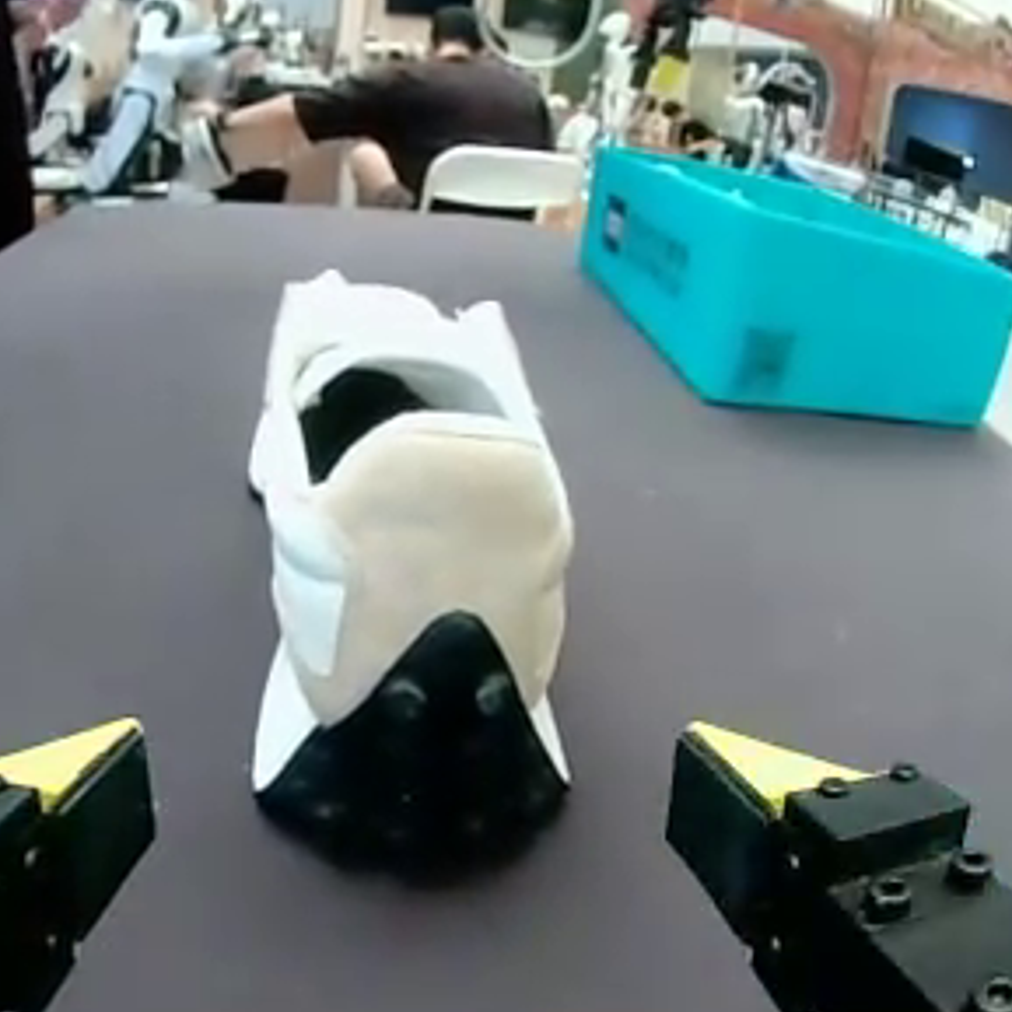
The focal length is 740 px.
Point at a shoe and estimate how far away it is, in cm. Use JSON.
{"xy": [400, 463], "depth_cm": 15.2}
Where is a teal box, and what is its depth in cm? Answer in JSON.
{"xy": [779, 292], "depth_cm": 44.6}
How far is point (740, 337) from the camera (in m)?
0.463
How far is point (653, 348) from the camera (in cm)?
57.2
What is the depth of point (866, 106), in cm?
510.4
